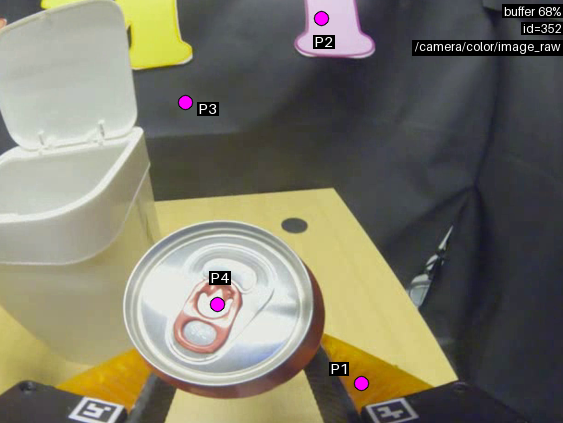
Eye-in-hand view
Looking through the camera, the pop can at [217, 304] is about 3.4in away.
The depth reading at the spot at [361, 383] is 3.4in.
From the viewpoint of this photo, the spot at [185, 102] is 21.3in away.
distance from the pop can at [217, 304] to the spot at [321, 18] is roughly 23.9in
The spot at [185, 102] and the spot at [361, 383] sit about 23.6in from each other.
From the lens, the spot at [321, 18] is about 18.2in away.
